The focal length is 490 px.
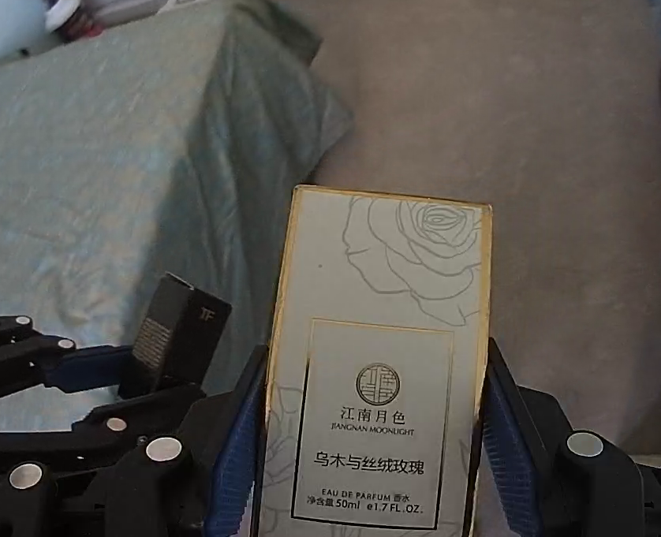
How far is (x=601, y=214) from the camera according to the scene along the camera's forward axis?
0.886 meters

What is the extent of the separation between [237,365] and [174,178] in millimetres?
378

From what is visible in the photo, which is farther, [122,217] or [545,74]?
[545,74]

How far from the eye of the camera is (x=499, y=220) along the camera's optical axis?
96.0 cm

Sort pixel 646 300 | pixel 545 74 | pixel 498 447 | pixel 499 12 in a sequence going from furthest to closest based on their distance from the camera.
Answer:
pixel 499 12 → pixel 545 74 → pixel 646 300 → pixel 498 447

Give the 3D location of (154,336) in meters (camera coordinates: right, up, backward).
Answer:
(-0.075, -0.029, -0.196)

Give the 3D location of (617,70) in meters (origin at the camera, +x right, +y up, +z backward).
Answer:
(0.705, 0.487, -0.977)

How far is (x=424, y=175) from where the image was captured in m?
1.055

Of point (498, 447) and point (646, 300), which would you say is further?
point (646, 300)

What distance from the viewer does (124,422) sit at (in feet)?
0.486

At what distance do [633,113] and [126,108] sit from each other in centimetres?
109.2

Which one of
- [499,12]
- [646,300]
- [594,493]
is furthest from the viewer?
[499,12]

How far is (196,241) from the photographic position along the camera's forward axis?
785 mm

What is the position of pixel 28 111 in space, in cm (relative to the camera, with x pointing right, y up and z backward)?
(-75.0, 36.6, -98.0)

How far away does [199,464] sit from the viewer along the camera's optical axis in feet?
0.256

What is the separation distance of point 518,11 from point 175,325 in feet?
4.364

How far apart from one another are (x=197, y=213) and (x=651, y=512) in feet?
2.572

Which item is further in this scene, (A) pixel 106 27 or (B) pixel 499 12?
(A) pixel 106 27

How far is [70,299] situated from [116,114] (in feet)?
1.169

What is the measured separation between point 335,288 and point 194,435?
4.2 cm

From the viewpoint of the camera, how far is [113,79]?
0.867m

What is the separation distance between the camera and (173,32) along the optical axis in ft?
2.784

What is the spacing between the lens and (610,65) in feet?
3.243
